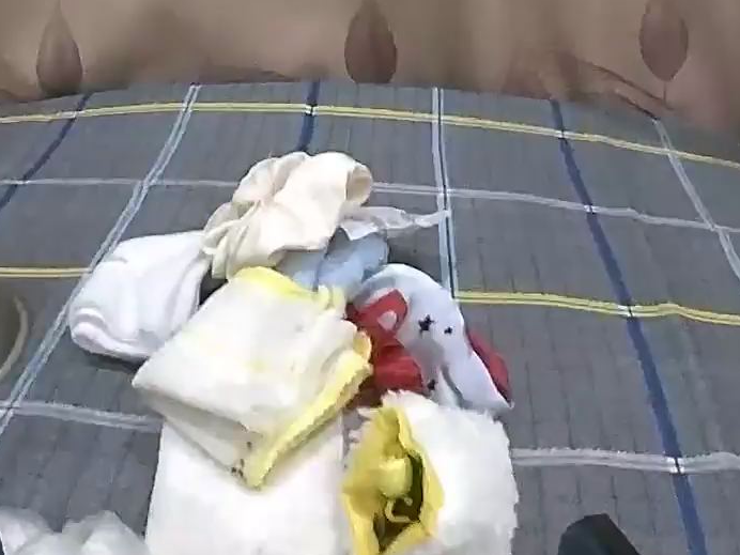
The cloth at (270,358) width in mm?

approximately 75 mm

